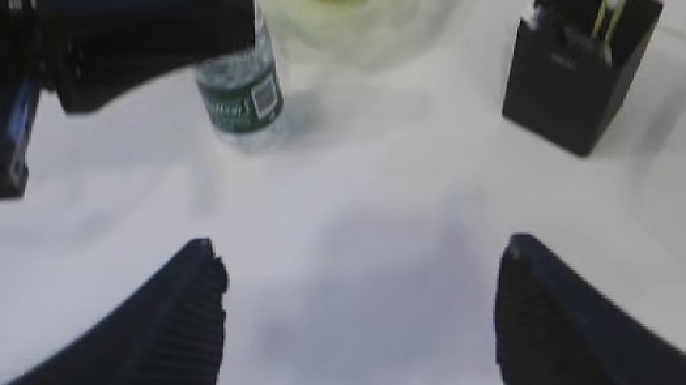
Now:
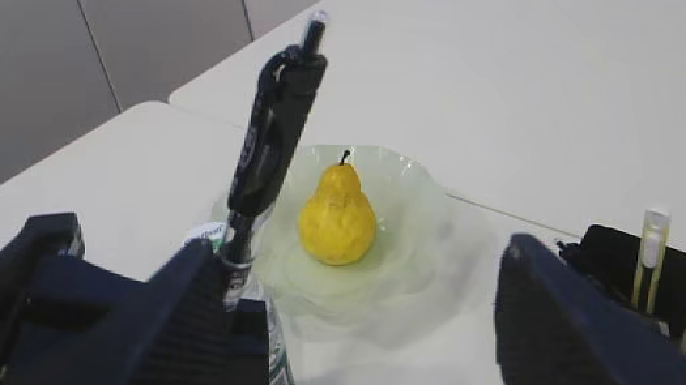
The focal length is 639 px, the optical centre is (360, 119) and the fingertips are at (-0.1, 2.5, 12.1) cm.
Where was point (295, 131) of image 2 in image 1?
out of view
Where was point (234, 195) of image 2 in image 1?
out of view
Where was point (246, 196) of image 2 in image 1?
out of view
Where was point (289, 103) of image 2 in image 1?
out of view
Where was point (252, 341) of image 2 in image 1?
out of view
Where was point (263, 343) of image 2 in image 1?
[249, 5]
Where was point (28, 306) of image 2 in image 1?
out of view
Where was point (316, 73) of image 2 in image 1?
out of view
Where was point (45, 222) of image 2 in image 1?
out of view
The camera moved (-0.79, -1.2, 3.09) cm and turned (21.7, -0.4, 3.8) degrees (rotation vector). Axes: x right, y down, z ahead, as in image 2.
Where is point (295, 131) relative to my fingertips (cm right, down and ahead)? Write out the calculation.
In image 1: out of view, so can't triangulate
Depth by eye ≈ 17.0 cm
Right of the camera = (x − centre x) × depth ÷ focal length = (295 − 360) × 17.0 ÷ 639 = -1.7 cm
Down from the camera = (y − centre y) × depth ÷ focal length = (131 − 119) × 17.0 ÷ 639 = 0.3 cm
Offset = (right, down, depth) − fingertips = (-1.7, 0.3, 17.0) − (-0.1, 2.5, 12.1) = (-1.6, -2.2, 4.9) cm
Would closing now pinch that exact spot? no
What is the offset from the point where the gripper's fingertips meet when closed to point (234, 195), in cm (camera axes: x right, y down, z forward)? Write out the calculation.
In image 1: out of view, so can't triangulate
Depth by eye ≈ 17.7 cm
Right of the camera = (x − centre x) × depth ÷ focal length = (234 − 360) × 17.7 ÷ 639 = -3.5 cm
Down from the camera = (y − centre y) × depth ÷ focal length = (195 − 119) × 17.7 ÷ 639 = 2.1 cm
Offset = (right, down, depth) − fingertips = (-3.5, 2.1, 17.7) − (-0.1, 2.5, 12.1) = (-3.4, -0.4, 5.6) cm
Would closing now pinch that exact spot? no
